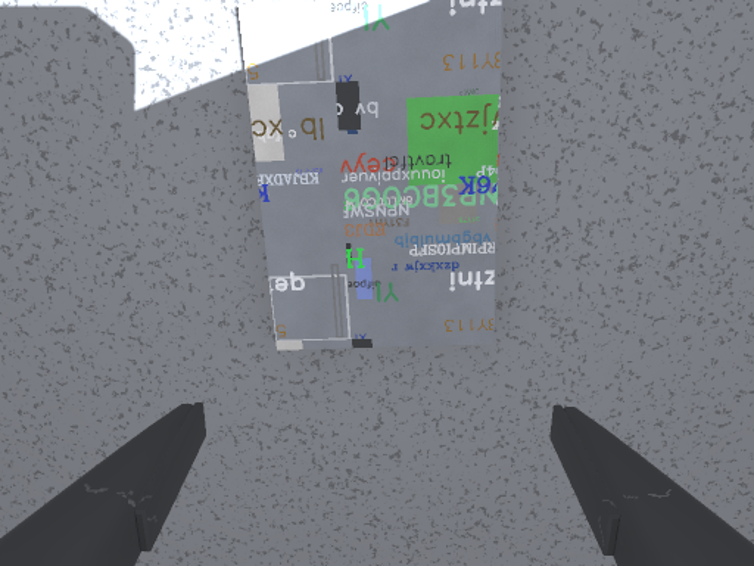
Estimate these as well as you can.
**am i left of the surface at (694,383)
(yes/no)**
Yes

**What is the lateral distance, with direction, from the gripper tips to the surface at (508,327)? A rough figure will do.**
Roughly 8 centimeters right.

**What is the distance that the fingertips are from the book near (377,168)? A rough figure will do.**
About 23 centimeters from the book near (377,168).

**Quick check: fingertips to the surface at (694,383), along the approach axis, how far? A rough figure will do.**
Looks like 24 centimeters.

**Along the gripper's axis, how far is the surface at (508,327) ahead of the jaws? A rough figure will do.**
24 centimeters or so.

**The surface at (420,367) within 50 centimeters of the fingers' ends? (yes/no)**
Yes

